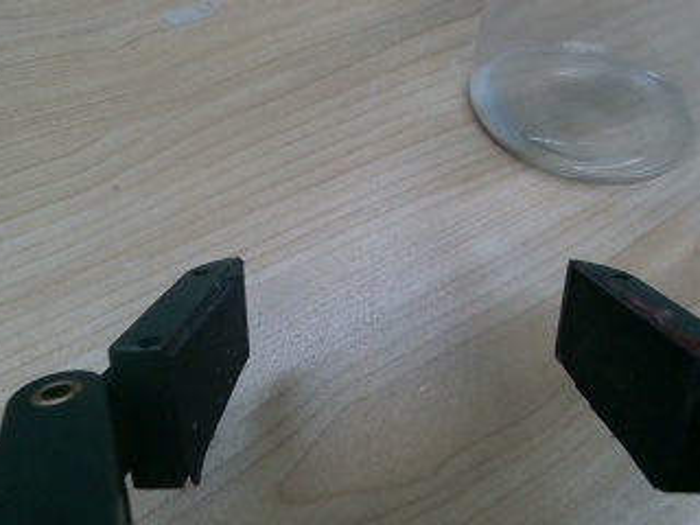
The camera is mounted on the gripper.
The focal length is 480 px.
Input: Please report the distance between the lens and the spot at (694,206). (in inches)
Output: About 5.5 in
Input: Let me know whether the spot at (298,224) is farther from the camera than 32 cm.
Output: Nope
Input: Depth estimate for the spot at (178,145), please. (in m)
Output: About 0.158 m
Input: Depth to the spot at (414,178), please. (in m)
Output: About 0.148 m
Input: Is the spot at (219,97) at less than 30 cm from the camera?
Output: Yep
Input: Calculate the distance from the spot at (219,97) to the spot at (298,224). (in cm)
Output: About 6.5 cm
